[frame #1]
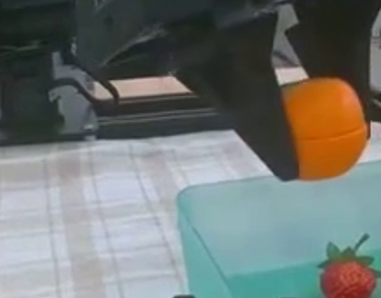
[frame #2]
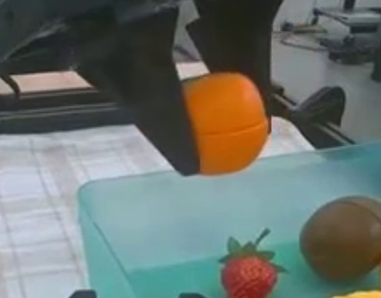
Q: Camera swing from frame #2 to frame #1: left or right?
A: left
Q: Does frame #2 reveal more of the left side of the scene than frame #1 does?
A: no
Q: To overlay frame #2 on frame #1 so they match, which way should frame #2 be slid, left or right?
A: right
